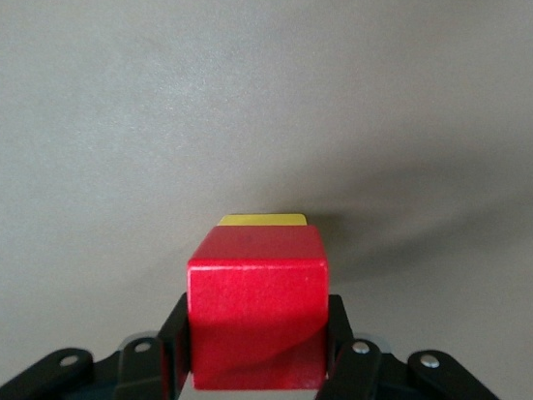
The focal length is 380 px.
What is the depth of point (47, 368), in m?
0.102
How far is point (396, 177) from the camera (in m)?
0.226
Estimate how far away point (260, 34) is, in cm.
21.7
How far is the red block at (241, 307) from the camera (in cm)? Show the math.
Actual size: about 4.9 cm
Endpoints: (189, 307), (327, 307)
Size in pixels = 327 - 189 = 138 px
Distance = focal length * actual size / size in pixels = 380 * 4.9 / 138 = 13.5 cm
